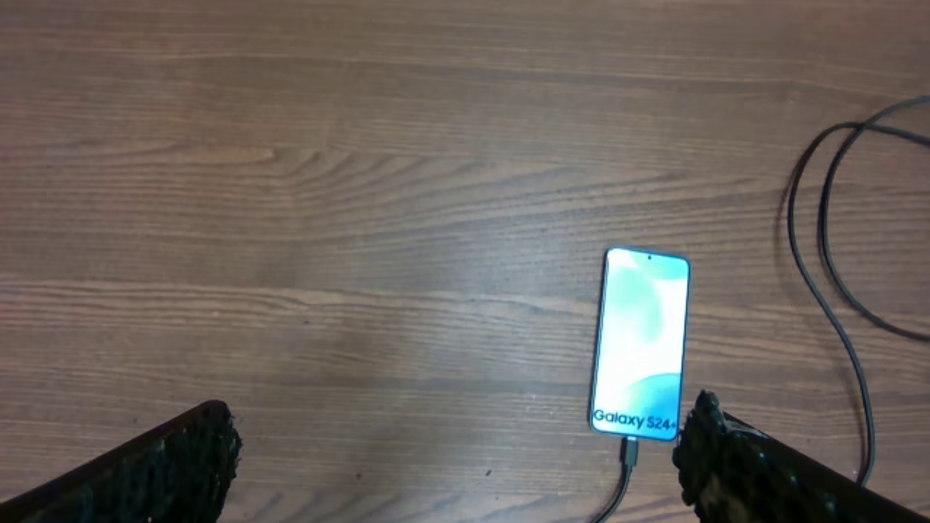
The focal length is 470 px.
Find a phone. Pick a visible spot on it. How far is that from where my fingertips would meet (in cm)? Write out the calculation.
Where the fingertips would meet: pixel (461, 429), depth ≈ 9.5 cm
Phone: pixel (637, 382), depth ≈ 39.6 cm
Ahead = object depth - fingertip depth = 39.6 - 9.5 = 30.1 cm
Right of the fingertips ≈ 14.5 cm
Down from the fingertips ≈ 6.8 cm
Total distance = √(ahead² + right² + down²) = √(30.1² + 14.5² + 6.8²) = 34.1 cm
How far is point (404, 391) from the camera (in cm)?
38.9
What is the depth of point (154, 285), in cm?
38.9
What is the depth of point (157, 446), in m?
0.07
